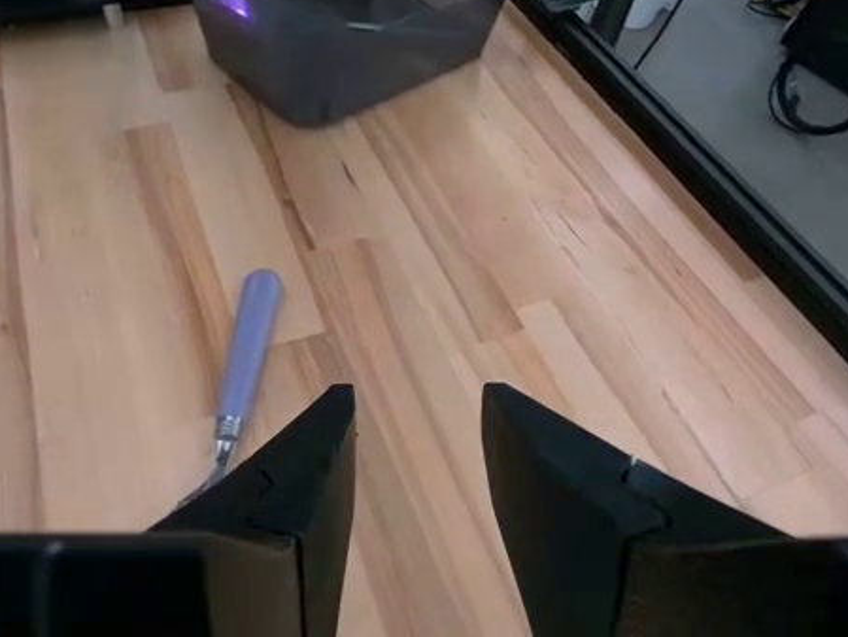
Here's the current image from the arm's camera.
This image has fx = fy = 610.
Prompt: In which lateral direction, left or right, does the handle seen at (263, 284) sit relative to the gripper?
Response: left

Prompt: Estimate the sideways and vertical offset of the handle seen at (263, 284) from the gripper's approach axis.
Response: left 2.5 inches, down 1.7 inches

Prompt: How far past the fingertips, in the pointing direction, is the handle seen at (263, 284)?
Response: about 7.7 inches

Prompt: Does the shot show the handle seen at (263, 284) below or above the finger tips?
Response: above

